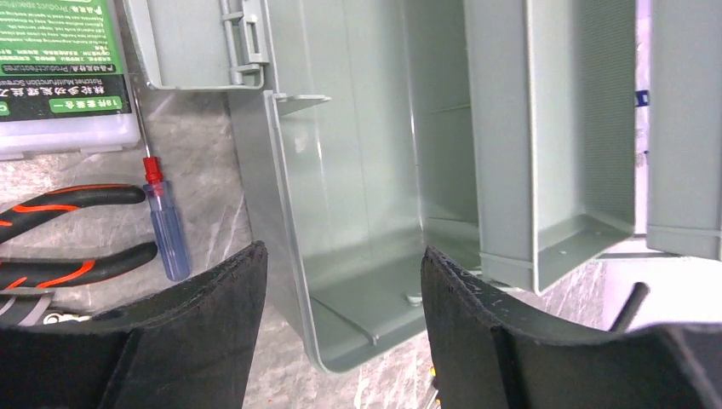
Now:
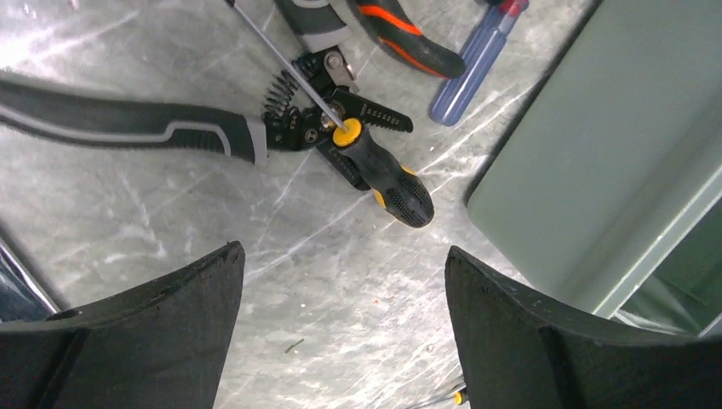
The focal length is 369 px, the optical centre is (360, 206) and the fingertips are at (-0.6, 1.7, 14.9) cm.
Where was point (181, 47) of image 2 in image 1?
out of view
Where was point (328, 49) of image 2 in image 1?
[43, 315]
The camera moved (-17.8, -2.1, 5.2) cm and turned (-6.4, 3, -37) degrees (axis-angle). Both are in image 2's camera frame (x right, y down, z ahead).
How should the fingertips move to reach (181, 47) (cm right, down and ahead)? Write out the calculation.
In image 1: out of view, so can't triangulate
Estimated depth ≈ 13.4 cm
Right of the camera ≈ -6.6 cm
Down from the camera ≈ -5.9 cm
From the fingertips = (right, down, depth) − fingertips = (-6.6, -5.9, 13.4) − (-0.6, 1.7, 14.9) = (-6.0, -7.6, -1.5) cm
If I closed now, would that point be between the fingertips? no
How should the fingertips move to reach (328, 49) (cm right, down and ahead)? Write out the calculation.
In image 1: (43, 315)
Lens distortion: small
Corrected for the turn = (43, 315) rotated by (6.4, -3, 37) degrees = (18, 50)
Disparity in x = 18 − 328 = -310 px
Pixels from centre = 18 − 360 = -342 px
Depth = (focal length × move right − pixels from centre × move ahead) / disparity = (369 × (-17.8) − (-342) × 5.2) / (-310) = (-6568.2 − (-1778.4)) / (-310) = -4789.8 / (-310) = 15.5 cm
Right of the camera = (x − centre x) × depth / focal length = (328 − 360) × 15.5 / 369 = -1.3 cm
Down from the camera = (y − centre y) × depth / focal length = (49 − 206) × 15.5 / 369 = -6.6 cm
From the fingertips = (right, down, depth) − fingertips = (-1.3, -6.6, 15.5) − (-0.6, 1.7, 14.9) = (-0.7, -8.3, 0.6) cm
If I closed now, would that point be between the fingertips? no
